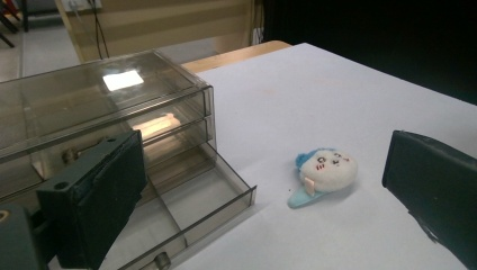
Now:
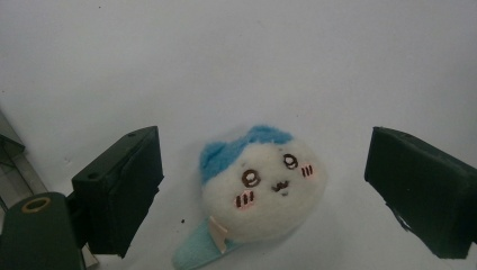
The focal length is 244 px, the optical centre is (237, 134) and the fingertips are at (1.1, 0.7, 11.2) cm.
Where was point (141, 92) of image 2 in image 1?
[259, 142]
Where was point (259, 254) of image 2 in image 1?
[330, 205]
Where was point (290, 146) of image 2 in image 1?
[336, 151]
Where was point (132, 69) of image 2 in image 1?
[254, 134]
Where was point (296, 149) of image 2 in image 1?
[339, 152]
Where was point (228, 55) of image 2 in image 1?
[297, 128]
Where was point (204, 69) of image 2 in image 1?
[287, 134]
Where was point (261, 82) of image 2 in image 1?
[316, 139]
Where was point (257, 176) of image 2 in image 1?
[324, 159]
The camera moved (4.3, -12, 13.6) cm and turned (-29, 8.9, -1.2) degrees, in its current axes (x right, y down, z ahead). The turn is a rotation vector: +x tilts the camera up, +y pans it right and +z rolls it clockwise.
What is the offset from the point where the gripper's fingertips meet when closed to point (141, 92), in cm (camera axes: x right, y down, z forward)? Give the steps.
Match in image 1: (259, 142)
Lens distortion: small
With the camera's turn undone = (259, 142) rotated by (29, -8.9, 1.2) degrees = (222, 9)
Parallax in y = 9 - 92 = -83 px
Pixels from centre = 9 - 134 = -125 px
Depth = (focal length × move down - pixels from centre × move ahead) / parallax = (244 × (-12) - (-125) × 13.6) / (-83) = (-2928 - (-1700)) / (-83) = -1228 / (-83) = 14.8 cm
Right of the camera = (x - centre x) × depth / focal length = (141 - 237) × 14.8 / 244 = -5.8 cm
Down from the camera = (y - centre y) × depth / focal length = (92 - 134) × 14.8 / 244 = -2.5 cm
Offset = (right, down, depth) - fingertips = (-5.8, -2.5, 14.8) - (1.1, 0.7, 11.2) = (-6.9, -3.2, 3.6) cm
Between the fingers? no
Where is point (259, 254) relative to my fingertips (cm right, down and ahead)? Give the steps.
Match in image 1: (330, 205)
Lens distortion: small
With the camera's turn undone = (330, 205) rotated by (29, -8.9, 1.2) degrees = (287, 80)
Parallax in y = 80 - 254 = -174 px
Pixels from centre = 80 - 134 = -54 px
Depth = (focal length × move down - pixels from centre × move ahead) / parallax = (244 × (-12) - (-54) × 13.6) / (-174) = (-2928 - (-734.4)) / (-174) = -2193.6 / (-174) = 12.6 cm
Right of the camera = (x - centre x) × depth / focal length = (259 - 237) × 12.6 / 244 = 1.1 cm
Down from the camera = (y - centre y) × depth / focal length = (254 - 134) × 12.6 / 244 = 6.2 cm
Offset = (right, down, depth) - fingertips = (1.1, 6.2, 12.6) - (1.1, 0.7, 11.2) = (0.0, 5.5, 1.4) cm
Between the fingers? no
